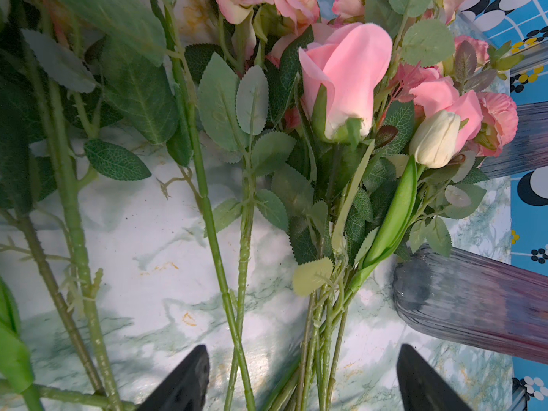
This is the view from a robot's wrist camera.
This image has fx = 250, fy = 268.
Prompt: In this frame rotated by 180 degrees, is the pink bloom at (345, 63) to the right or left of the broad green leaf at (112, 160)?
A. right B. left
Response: B

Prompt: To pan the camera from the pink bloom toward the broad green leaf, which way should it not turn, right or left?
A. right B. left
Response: A

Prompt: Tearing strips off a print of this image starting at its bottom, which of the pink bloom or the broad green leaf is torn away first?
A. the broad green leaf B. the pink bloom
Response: A

